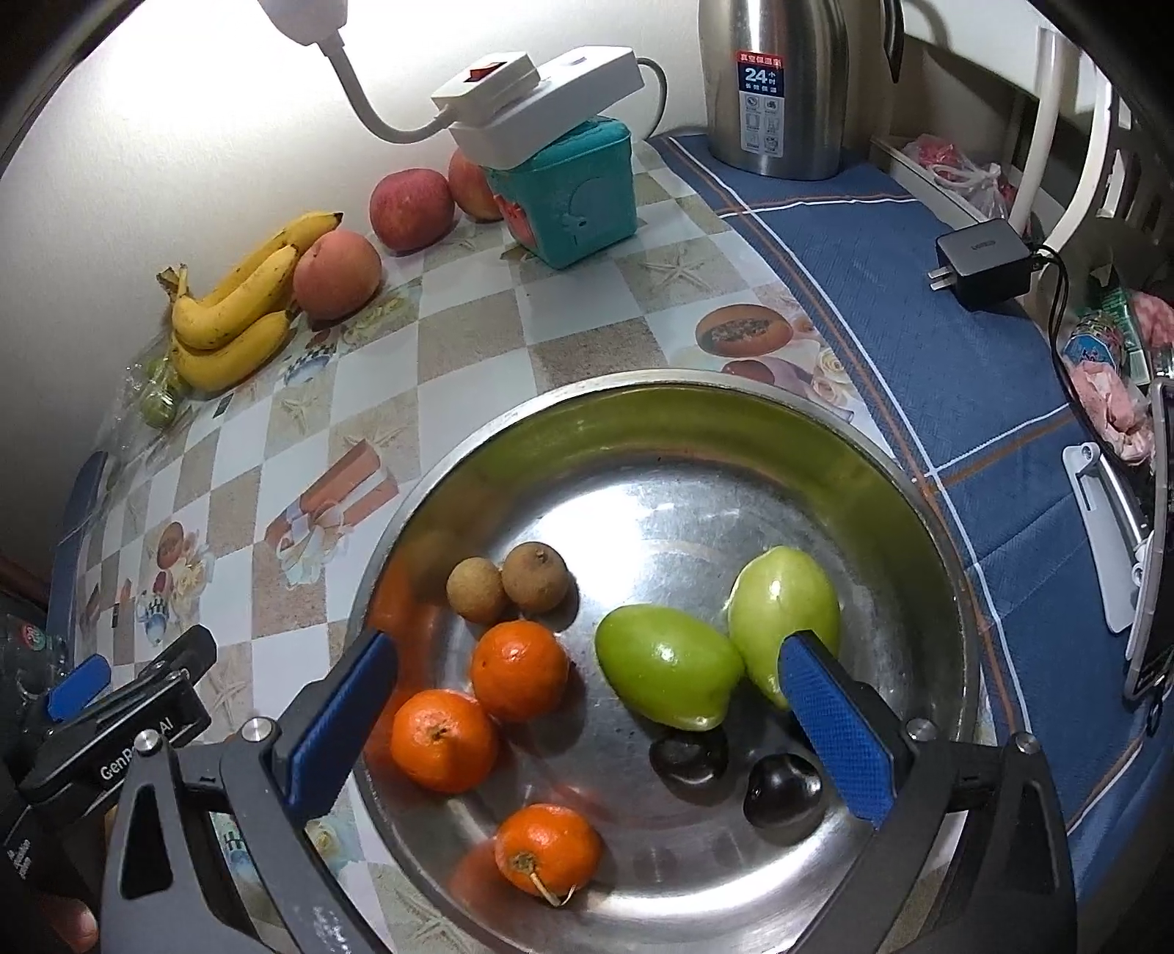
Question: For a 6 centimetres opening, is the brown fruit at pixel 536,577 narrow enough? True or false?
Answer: True

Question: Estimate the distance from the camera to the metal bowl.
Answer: Along the camera's viewing axis, the metal bowl is 18.7 centimetres out.

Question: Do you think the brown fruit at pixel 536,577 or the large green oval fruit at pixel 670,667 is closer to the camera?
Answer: Of the brown fruit at pixel 536,577 and the large green oval fruit at pixel 670,667, the camera is closer to the large green oval fruit.

